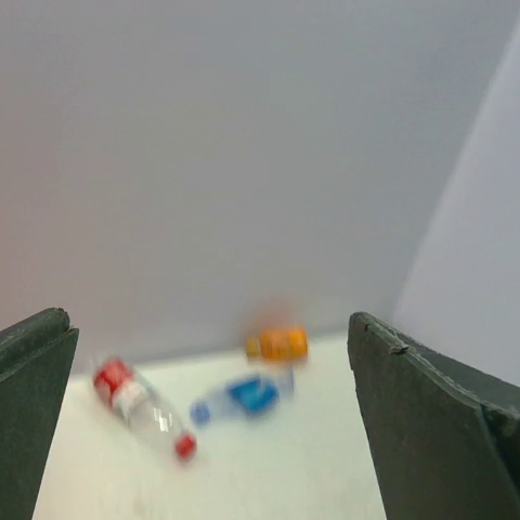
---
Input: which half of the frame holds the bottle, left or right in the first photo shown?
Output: left
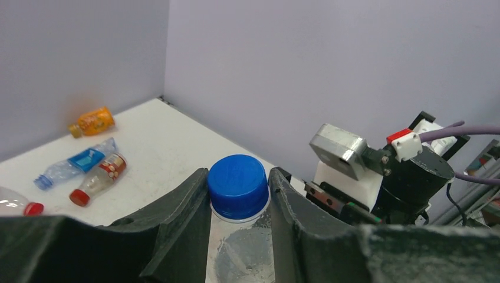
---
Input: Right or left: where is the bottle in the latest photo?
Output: left
